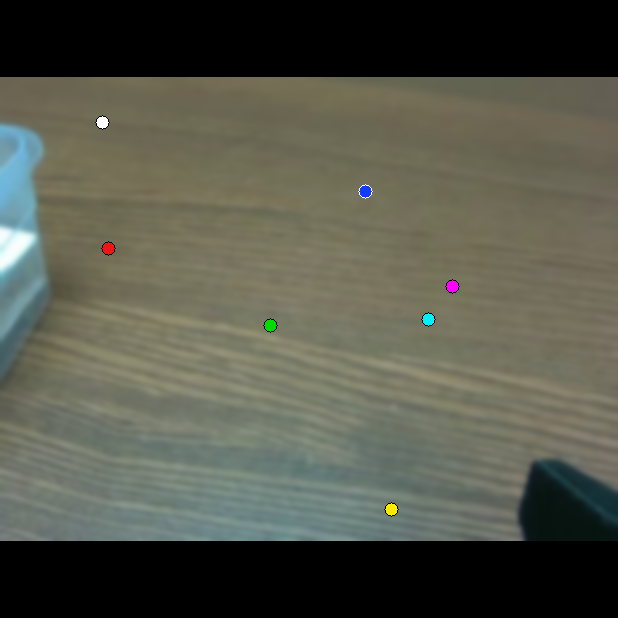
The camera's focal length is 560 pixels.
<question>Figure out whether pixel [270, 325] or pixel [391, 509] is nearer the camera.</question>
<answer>pixel [391, 509]</answer>
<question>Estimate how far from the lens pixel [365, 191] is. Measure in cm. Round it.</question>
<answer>43cm</answer>
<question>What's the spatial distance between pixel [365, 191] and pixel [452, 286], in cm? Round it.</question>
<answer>11cm</answer>
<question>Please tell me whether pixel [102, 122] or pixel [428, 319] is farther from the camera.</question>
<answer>pixel [102, 122]</answer>
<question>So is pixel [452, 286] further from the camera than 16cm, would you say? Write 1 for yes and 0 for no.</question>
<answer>1</answer>
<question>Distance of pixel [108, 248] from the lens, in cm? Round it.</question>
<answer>35cm</answer>
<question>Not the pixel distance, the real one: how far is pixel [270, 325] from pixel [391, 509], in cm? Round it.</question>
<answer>12cm</answer>
